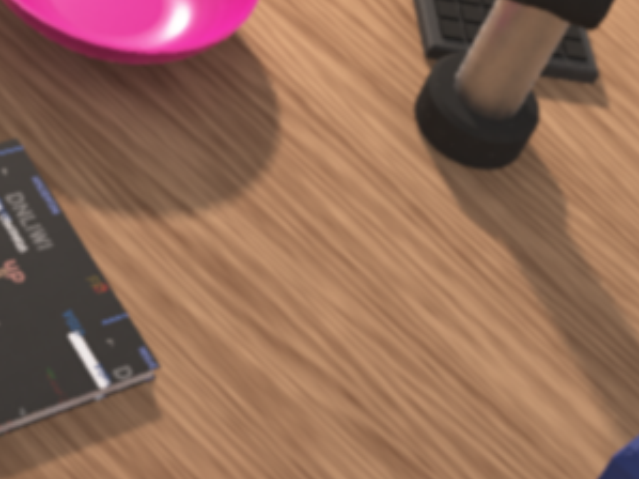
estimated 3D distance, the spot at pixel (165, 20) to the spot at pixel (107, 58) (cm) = 8.4
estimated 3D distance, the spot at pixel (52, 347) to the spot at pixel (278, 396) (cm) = 12.7
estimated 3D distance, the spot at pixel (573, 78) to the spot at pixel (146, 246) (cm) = 36.4
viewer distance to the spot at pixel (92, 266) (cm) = 91.0
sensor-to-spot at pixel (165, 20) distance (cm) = 105.8
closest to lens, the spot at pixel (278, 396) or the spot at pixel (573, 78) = spot at pixel (278, 396)
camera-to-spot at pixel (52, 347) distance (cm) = 87.0
